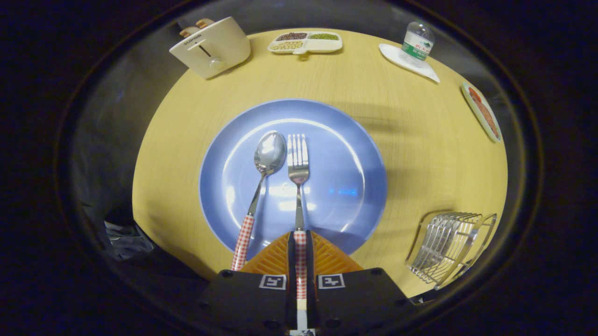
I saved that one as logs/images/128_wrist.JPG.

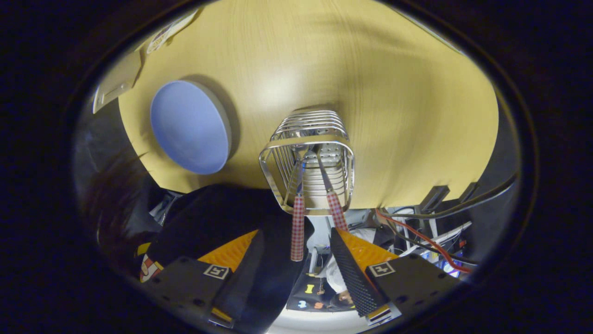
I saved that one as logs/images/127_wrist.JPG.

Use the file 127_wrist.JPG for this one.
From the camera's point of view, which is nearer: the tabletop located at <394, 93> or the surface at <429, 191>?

the tabletop located at <394, 93>

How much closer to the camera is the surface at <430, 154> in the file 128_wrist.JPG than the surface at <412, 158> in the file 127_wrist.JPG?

54 mm

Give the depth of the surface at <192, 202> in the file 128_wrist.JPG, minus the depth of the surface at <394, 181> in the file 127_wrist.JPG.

-72 mm

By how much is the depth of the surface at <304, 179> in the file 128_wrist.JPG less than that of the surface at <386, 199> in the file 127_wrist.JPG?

132 mm

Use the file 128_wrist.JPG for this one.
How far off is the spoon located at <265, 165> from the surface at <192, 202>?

about 137 mm

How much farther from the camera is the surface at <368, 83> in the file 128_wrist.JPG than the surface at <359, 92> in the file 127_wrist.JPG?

26 mm

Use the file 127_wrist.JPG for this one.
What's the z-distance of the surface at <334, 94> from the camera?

about 164 mm

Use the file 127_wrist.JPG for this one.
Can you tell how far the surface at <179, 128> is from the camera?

about 215 mm

